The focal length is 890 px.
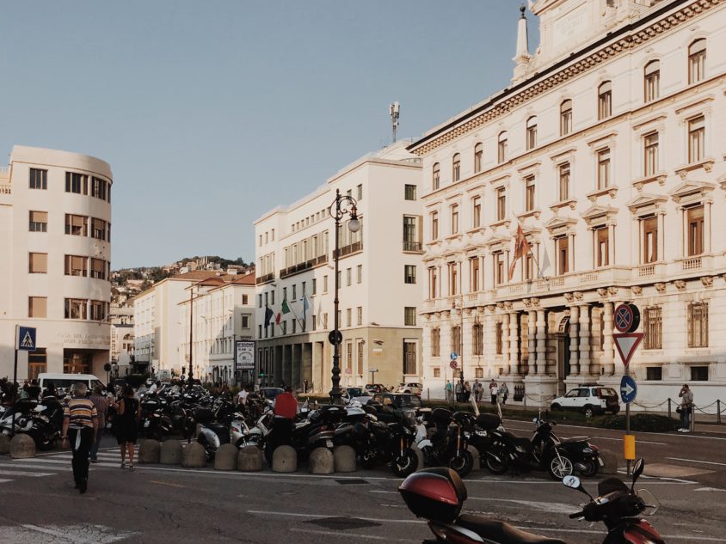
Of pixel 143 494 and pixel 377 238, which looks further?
pixel 377 238

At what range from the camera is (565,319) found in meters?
50.6

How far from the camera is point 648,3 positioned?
160ft

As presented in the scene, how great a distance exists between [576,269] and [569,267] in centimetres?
76

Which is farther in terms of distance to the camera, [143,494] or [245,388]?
[245,388]

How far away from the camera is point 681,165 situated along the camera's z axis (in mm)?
41624

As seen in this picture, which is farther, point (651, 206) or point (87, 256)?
point (87, 256)

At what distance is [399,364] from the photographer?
239ft

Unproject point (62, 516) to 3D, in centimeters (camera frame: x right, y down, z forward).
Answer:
(-406, 331, 1195)

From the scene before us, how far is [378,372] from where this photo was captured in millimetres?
72181

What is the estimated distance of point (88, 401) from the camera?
14576mm

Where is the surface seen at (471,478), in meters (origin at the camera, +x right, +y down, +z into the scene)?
(2.00, 3.80, 16.29)

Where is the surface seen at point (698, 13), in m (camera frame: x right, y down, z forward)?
(15.46, -11.94, 41.15)

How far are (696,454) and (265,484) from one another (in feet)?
37.7

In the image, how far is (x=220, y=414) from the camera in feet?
80.0

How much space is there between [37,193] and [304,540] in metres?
53.0

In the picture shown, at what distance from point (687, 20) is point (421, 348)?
123 feet

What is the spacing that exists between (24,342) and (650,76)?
3284 cm

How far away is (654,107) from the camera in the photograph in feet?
143

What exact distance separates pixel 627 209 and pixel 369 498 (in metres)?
34.4

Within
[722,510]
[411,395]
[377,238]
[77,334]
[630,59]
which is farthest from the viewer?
[377,238]

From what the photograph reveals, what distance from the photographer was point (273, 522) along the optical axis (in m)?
11.5

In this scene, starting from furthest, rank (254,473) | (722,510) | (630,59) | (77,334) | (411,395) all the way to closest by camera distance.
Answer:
(77,334) → (630,59) → (411,395) → (254,473) → (722,510)
